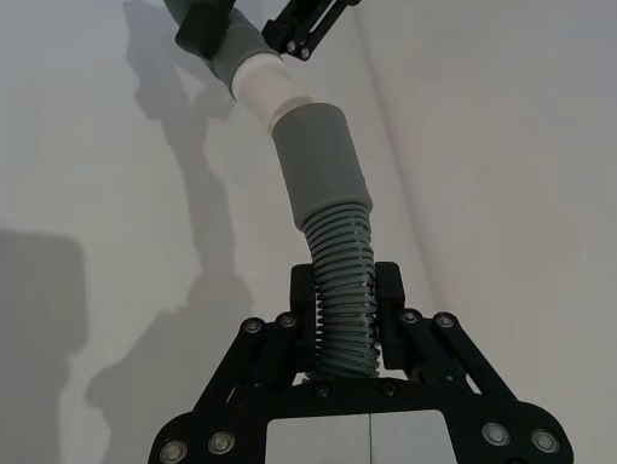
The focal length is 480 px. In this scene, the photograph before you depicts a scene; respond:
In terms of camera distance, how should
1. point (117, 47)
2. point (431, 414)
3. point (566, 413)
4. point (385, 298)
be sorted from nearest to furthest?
point (431, 414) → point (385, 298) → point (117, 47) → point (566, 413)

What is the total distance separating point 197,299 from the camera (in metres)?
0.25

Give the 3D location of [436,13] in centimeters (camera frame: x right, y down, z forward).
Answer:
(15.4, -26.3, 56.1)

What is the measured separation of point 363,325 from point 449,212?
392 millimetres

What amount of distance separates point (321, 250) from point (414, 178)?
0.41 meters

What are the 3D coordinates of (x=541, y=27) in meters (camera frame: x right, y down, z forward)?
(0.238, -0.210, 0.470)

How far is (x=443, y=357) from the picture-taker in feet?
0.46

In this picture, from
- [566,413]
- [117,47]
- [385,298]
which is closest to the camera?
[385,298]

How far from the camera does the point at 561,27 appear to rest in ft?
1.49

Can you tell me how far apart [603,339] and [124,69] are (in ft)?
1.38

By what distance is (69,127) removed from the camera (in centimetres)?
23.6

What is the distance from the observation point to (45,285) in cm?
20.0

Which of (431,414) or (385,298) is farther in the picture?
(385,298)

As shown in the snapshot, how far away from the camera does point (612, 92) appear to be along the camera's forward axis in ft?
1.36

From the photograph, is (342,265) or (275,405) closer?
(275,405)

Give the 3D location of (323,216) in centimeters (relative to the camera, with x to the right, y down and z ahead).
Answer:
(0.5, -0.6, 16.7)

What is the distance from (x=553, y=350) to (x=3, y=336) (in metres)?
0.42

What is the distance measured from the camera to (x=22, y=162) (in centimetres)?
21.2

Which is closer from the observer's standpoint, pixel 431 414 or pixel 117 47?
pixel 431 414

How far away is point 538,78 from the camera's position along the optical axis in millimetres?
466

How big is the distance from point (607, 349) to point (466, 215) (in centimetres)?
18.4

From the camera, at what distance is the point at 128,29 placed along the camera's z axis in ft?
0.94

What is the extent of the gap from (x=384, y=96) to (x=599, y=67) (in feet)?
0.80
